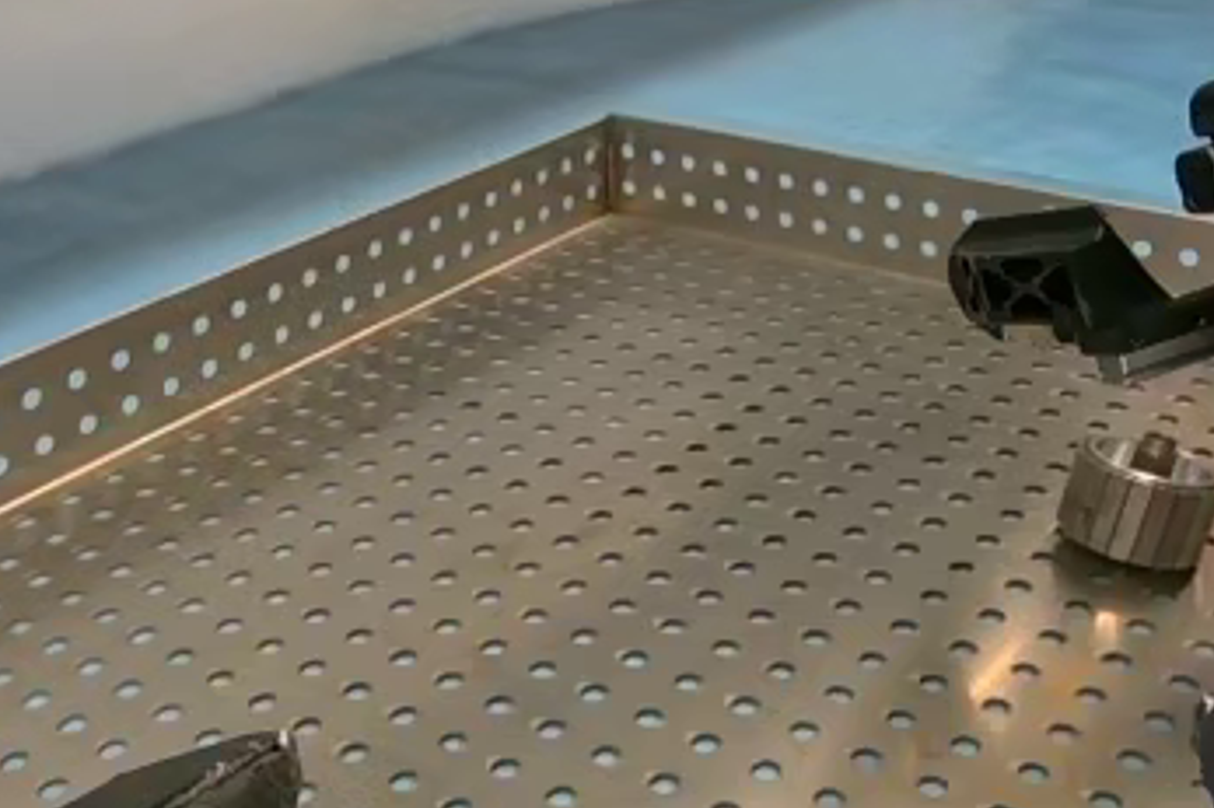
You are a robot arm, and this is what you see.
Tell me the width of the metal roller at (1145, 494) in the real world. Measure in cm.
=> The breadth of the metal roller at (1145, 494) is about 3 cm.
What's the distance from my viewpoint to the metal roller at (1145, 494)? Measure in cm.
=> Along the camera's viewing axis, the metal roller at (1145, 494) is 32 cm out.
